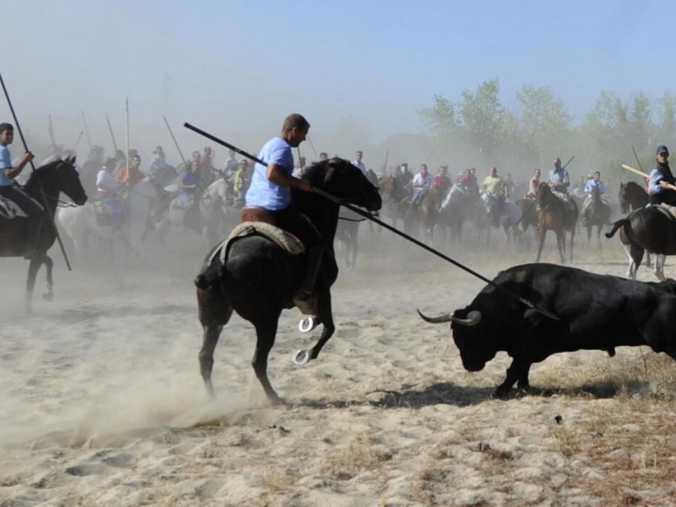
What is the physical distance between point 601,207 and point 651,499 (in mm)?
25349

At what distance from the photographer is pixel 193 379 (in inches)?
336

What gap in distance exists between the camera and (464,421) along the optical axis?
6469mm

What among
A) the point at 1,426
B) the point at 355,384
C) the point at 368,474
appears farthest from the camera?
the point at 355,384

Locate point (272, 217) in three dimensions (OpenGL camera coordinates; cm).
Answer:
(-55, 30, -752)

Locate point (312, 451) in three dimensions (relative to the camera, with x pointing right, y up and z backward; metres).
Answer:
(-0.17, -1.29, -5.86)

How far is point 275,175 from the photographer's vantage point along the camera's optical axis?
7.32m

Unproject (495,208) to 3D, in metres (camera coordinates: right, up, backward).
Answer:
(4.95, 1.41, -28.21)

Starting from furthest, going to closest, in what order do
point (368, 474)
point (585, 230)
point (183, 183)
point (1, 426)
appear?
point (585, 230)
point (183, 183)
point (1, 426)
point (368, 474)

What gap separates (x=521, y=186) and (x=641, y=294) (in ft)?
108

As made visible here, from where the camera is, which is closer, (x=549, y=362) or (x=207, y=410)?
(x=207, y=410)

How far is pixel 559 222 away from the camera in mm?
22267

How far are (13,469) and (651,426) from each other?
13.6ft

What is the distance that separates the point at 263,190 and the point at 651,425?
3571 millimetres

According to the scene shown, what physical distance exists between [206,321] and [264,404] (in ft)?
2.78

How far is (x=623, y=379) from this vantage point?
25.9 feet

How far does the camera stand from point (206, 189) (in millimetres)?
24046

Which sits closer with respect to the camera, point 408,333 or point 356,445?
point 356,445

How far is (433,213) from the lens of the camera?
88.4 ft

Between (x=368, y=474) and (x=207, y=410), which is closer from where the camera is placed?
(x=368, y=474)

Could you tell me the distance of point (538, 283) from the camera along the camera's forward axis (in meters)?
7.61

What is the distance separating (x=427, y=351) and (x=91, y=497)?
17.7 feet

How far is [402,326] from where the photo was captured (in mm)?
11501
